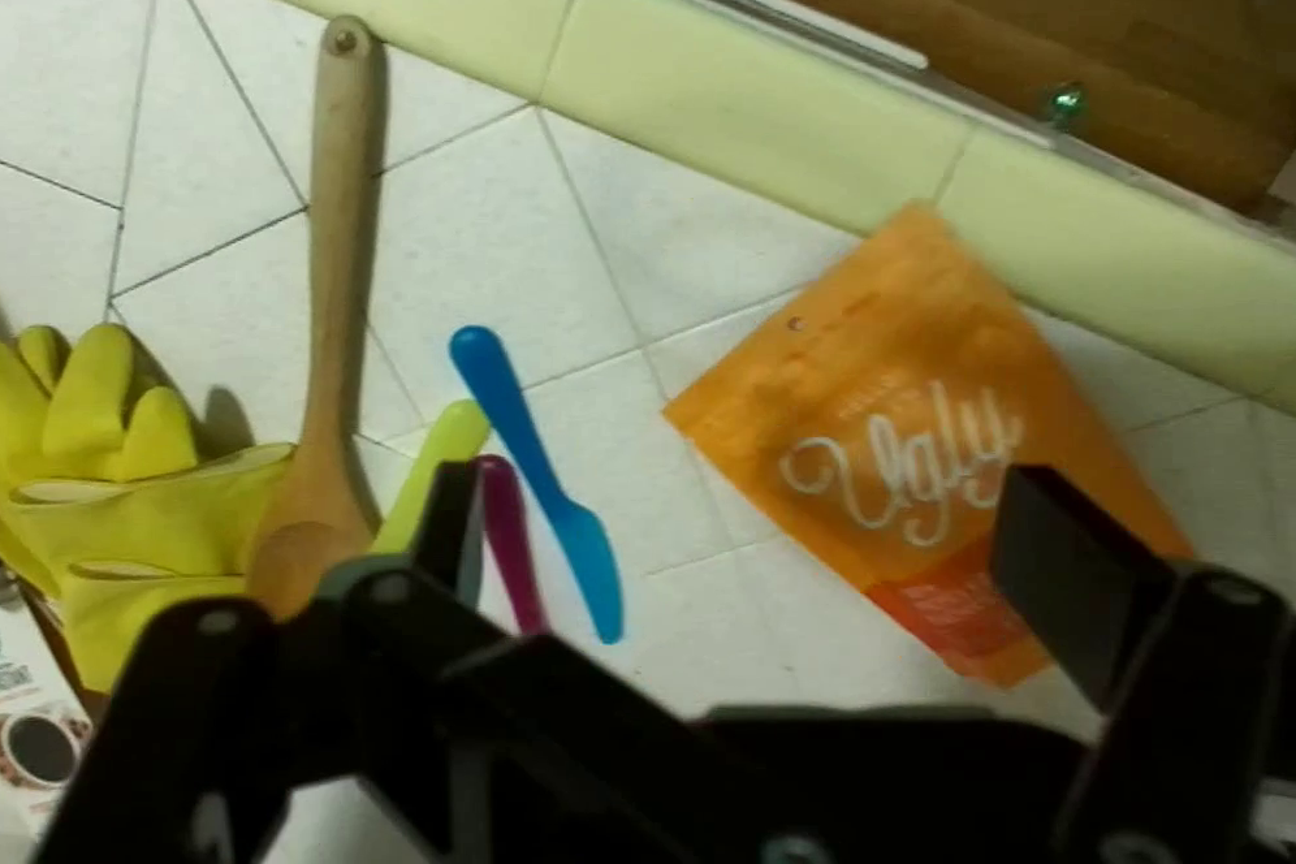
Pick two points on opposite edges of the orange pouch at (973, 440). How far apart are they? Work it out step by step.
True size ~ 12.5 cm
Edge pixels: (826, 564), (1064, 365)
Size in the image = sqrt((1064 - 826)**2 + (564 - 365)**2) = 310 px
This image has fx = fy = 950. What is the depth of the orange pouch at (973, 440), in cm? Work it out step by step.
Distance from the camera = focal length * true size / size in the image = 950 * 12.5 / 310 = 38.3 cm
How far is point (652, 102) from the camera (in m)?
0.362
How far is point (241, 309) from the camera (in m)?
0.426
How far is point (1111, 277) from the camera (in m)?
0.368
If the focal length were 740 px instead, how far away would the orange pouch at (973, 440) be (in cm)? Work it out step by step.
Distance from the camera = focal length * true size / size in the image = 740 * 12.5 / 310 = 29.8 cm
